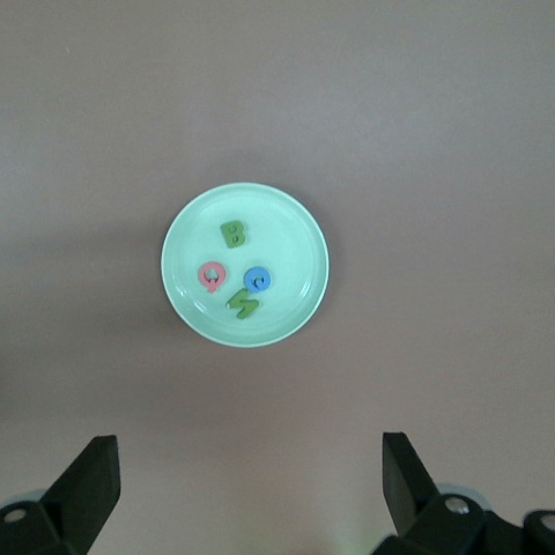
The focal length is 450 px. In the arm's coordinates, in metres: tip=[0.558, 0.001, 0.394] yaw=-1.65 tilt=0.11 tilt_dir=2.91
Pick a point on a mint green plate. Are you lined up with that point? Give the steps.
Mint green plate: pixel (271, 234)
Where the gripper would land: (273, 255)
Offset right in the picture ≈ -0.002 m
Offset up in the picture ≈ 0.026 m
Picture right, in the arm's axes = (cos(yaw), sin(yaw)) = (cos(-1.65), sin(-1.65)) = (-0.079, -0.997)
Picture up, in the arm's axes = (-sin(yaw), cos(yaw)) = (0.997, -0.079)
Move = offset right × picture right + offset up × picture up = -0.002 × (-0.079, -0.997) + 0.026 × (0.997, -0.079) = (0.026, 0.000) m
Target = tip + move = (0.558, 0.001) + (0.026, 0.000) = (0.584, 0.001) m
Distance to move = √(0.026² + 0.000²) = 0.026 m
Lined up (within 0.02 m)? 0.026 ≥ 0.02, so no
